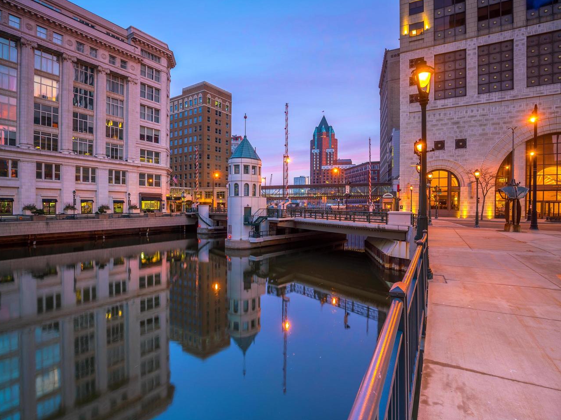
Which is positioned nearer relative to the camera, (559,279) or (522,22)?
(559,279)

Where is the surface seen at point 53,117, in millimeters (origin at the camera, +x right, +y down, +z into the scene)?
(-35353, -14375, 45054)

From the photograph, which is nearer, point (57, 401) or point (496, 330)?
point (496, 330)

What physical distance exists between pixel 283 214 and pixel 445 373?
34992mm

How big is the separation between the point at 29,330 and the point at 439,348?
56.3 feet

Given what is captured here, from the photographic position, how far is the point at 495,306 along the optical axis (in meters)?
6.44

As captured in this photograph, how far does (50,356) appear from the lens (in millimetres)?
11552

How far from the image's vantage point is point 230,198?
38121 mm

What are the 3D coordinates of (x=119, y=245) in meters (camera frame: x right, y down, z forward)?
(-21.49, 4.75, 38.80)

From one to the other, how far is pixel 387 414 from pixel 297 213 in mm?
36632

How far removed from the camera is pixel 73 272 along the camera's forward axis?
24.4 meters

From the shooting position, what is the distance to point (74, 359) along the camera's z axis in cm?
1149

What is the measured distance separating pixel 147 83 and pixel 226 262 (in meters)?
44.5

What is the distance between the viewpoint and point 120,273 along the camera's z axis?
81.6 ft

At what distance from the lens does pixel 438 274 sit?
908cm

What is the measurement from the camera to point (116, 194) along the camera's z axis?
51.5 meters

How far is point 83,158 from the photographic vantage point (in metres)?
47.0

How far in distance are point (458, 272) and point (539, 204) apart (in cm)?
5240

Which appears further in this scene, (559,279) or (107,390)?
(107,390)

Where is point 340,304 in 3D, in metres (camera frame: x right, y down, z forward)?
(3.71, 5.85, 18.46)

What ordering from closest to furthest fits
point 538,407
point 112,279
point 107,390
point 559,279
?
point 538,407, point 559,279, point 107,390, point 112,279

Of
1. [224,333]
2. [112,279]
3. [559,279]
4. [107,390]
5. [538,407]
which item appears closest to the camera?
[538,407]

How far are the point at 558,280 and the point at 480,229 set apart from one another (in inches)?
799
